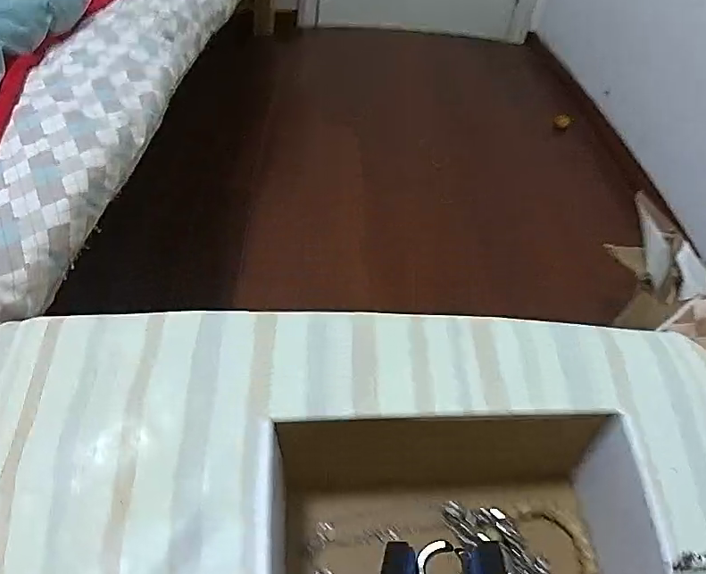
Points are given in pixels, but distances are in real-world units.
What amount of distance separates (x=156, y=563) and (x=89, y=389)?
0.13m

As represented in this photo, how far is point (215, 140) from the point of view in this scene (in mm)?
1379

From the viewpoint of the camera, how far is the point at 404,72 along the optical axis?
175.5cm

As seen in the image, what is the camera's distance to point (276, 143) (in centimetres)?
137.3

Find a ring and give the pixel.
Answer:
[442, 572]

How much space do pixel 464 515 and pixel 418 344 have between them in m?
0.12

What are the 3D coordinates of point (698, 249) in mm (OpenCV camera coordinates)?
(765, -122, 1065)

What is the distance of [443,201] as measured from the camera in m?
1.23

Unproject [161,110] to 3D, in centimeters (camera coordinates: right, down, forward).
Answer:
(-25.3, -24.1, 66.8)

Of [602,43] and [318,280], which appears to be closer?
[318,280]

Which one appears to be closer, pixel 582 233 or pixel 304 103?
pixel 582 233

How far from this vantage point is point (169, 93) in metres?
0.70

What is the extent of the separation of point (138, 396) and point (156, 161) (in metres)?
1.12

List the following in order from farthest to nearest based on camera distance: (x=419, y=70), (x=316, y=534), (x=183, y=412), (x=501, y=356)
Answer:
1. (x=419, y=70)
2. (x=501, y=356)
3. (x=183, y=412)
4. (x=316, y=534)

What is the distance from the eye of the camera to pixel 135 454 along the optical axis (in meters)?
0.29

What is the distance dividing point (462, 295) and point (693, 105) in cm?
74.7

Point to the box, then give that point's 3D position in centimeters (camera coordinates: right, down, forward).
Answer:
[641, 514], at (13.2, 10.1, 21.0)

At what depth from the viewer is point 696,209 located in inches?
42.48

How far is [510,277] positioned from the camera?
3.512 feet
